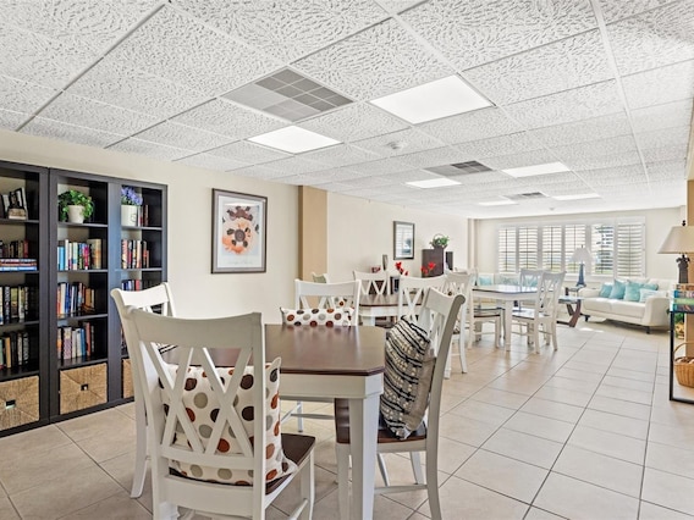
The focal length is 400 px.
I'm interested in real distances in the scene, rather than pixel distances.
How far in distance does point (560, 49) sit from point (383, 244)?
211 inches

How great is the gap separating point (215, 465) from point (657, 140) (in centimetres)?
408

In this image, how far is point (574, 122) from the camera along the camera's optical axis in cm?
299

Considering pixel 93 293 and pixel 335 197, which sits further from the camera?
pixel 335 197

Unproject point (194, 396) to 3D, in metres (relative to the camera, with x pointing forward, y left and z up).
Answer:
(1.26, 0.48, -0.43)

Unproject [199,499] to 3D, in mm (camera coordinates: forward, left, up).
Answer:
(1282, 474, -771)

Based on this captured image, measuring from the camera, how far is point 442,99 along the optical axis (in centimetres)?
263

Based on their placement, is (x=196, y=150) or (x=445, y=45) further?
(x=196, y=150)

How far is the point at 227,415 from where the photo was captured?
121 cm

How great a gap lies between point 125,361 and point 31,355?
0.66 m

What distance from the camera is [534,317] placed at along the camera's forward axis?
201 inches

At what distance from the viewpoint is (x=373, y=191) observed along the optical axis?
5959mm

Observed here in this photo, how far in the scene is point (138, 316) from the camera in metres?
1.25

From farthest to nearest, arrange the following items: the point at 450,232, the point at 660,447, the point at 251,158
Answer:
the point at 450,232, the point at 251,158, the point at 660,447

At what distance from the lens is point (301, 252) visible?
5.54m

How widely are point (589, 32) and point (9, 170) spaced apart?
3681 millimetres

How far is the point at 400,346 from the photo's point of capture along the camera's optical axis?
5.64 ft

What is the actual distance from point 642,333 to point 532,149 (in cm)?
453

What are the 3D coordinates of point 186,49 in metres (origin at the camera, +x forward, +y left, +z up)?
(1.93, 0.78, 1.02)

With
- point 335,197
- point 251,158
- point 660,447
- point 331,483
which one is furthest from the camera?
point 335,197

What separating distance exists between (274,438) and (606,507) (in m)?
1.71

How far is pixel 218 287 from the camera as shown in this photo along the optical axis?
4610 mm
